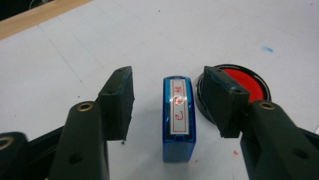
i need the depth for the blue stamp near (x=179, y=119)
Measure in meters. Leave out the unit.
0.094
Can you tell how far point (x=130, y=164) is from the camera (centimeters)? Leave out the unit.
13.5
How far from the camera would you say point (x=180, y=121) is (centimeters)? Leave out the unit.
9.4
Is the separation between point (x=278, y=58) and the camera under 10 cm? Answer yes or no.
no
